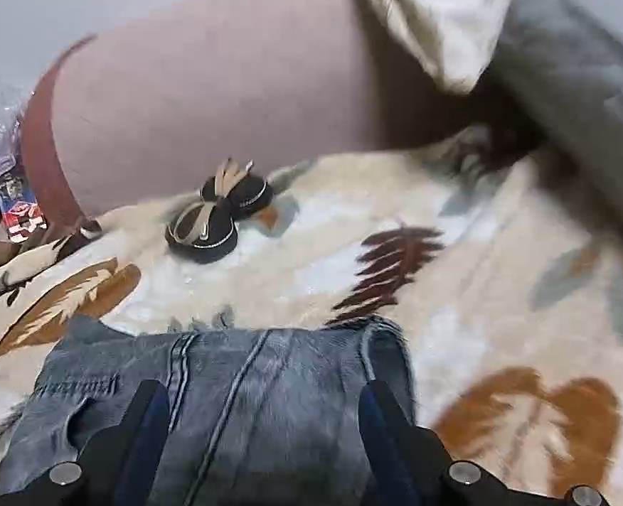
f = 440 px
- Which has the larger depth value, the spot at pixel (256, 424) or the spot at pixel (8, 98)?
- I think the spot at pixel (8, 98).
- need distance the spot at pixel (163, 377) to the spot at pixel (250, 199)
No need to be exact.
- About 21 cm.
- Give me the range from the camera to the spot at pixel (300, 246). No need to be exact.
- It's 35 cm away.
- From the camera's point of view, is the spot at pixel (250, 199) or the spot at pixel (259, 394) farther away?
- The spot at pixel (250, 199).
